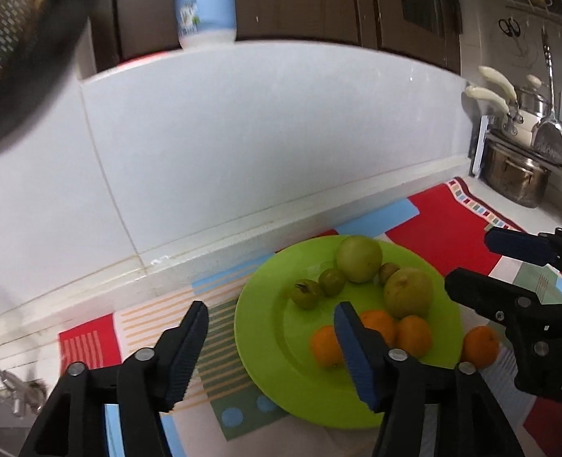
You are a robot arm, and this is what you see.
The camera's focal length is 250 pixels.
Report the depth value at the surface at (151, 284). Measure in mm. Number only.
242

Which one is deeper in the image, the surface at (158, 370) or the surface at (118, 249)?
surface at (118, 249)

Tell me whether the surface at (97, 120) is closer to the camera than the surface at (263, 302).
yes

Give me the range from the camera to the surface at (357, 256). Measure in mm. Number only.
239

